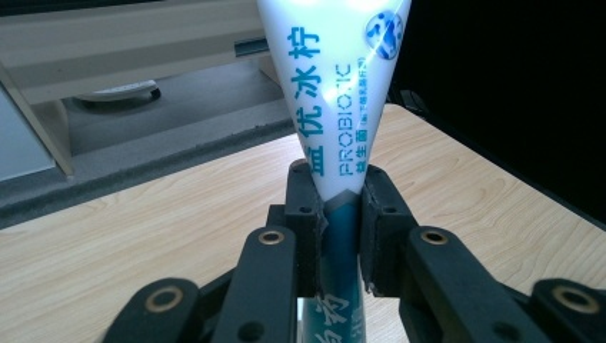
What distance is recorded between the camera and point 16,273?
0.31m

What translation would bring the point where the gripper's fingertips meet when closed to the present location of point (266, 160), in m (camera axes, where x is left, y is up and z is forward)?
(0.063, 0.023, 0.341)

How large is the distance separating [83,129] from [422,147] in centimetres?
167.4

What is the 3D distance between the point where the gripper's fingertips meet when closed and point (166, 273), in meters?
0.27

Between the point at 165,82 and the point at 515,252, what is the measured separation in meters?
2.04

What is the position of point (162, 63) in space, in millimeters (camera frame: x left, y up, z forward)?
(568, 436, 1243)

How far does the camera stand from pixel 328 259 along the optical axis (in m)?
0.09

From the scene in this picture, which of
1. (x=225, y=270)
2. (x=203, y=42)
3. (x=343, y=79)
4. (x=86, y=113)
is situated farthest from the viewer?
(x=86, y=113)

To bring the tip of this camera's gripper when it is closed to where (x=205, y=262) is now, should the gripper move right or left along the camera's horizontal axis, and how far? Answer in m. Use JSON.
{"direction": "left", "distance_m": 0.113}

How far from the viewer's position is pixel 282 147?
47.7 cm

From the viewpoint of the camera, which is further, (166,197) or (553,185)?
(553,185)

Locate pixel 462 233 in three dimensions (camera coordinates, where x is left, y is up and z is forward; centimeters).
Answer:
(-18.6, -7.2, 36.0)

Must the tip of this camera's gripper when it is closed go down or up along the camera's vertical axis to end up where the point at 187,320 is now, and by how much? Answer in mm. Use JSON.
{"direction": "down", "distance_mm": 18}

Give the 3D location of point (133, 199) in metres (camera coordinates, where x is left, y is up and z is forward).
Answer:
(0.215, -0.035, 0.391)

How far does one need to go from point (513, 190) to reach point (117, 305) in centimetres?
48.7

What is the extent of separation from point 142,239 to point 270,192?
159mm

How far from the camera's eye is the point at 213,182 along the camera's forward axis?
1.371 feet

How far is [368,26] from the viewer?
72 millimetres

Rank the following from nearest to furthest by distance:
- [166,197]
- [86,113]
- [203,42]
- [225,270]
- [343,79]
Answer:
[343,79]
[225,270]
[166,197]
[203,42]
[86,113]

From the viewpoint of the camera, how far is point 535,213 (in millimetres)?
386

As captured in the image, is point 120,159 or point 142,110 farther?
point 142,110

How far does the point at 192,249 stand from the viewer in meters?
0.34

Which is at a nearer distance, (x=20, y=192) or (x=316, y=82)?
(x=316, y=82)

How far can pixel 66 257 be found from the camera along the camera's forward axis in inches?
12.84

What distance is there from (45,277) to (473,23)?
117.6 cm

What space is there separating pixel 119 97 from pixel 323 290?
190.3cm

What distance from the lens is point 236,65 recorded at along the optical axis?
2.14 meters
